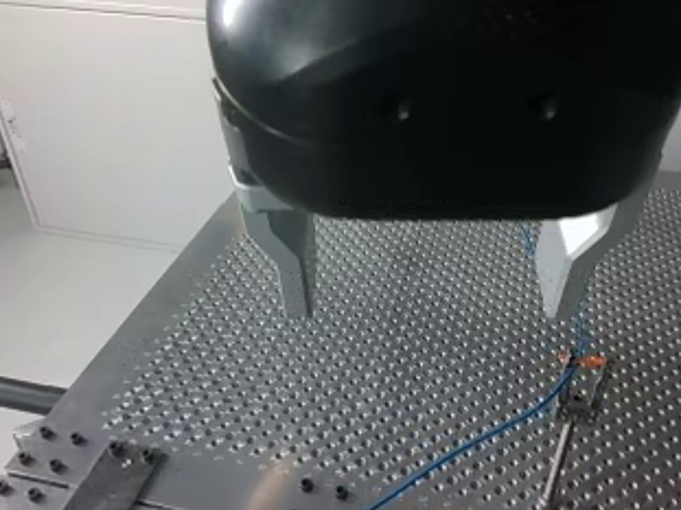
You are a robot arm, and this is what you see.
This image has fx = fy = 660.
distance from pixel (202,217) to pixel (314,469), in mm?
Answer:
1439 mm.
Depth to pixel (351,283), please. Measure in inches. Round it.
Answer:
31 in.
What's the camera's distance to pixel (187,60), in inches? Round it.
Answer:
65 in.
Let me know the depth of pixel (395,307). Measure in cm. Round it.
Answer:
75 cm.
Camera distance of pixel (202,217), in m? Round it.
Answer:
1.93 m.
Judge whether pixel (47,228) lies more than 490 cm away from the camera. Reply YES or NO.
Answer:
NO.
